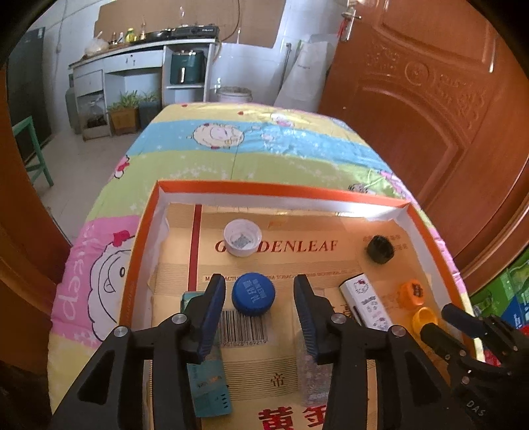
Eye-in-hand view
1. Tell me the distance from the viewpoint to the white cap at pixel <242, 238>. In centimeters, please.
16.2 centimeters
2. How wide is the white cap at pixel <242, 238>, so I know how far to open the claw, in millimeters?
31 millimeters
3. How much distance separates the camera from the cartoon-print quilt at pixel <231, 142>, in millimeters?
294 millimeters
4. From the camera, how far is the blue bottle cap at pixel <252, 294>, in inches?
5.1 inches
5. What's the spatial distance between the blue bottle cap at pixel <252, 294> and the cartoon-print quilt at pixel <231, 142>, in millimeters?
243 millimeters
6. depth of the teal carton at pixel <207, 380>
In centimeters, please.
8.6 centimeters
